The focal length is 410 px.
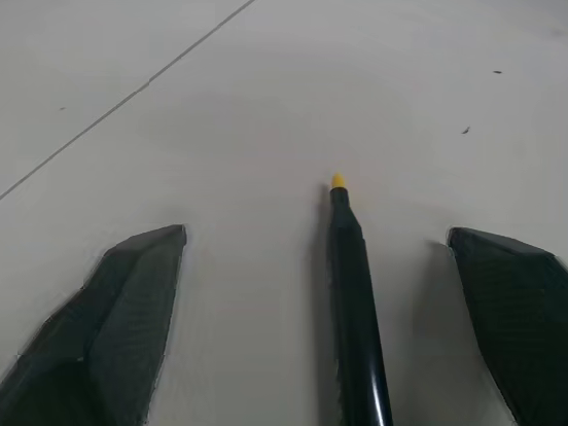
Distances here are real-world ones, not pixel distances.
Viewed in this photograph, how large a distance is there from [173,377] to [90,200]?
62mm

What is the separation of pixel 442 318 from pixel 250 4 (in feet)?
0.525

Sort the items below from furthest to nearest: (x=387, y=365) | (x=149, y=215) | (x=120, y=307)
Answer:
(x=149, y=215), (x=387, y=365), (x=120, y=307)

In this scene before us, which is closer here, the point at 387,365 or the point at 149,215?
the point at 387,365

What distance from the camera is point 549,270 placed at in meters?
0.068

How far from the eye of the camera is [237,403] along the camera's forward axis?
8.7cm

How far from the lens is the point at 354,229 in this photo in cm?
9.9

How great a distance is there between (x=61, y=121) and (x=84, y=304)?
0.101 metres

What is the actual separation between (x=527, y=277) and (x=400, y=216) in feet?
0.151

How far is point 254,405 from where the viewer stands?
0.283 feet

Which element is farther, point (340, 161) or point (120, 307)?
point (340, 161)

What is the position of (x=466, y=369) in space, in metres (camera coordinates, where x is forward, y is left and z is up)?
(0.089, -0.040, -0.034)

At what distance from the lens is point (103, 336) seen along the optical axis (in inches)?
2.38

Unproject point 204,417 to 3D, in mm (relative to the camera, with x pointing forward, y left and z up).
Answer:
(85, 17, -43)

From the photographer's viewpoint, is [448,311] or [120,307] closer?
[120,307]

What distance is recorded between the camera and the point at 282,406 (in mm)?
86

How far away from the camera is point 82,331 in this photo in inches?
2.33

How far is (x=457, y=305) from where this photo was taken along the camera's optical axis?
0.098m

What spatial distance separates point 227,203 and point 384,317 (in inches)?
2.10

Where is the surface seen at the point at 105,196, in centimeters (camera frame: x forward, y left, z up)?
(12.2, 5.4, 0.5)

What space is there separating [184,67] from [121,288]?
0.117m

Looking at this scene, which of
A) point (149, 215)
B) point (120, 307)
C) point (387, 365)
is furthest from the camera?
point (149, 215)

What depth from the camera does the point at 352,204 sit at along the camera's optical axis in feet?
0.384
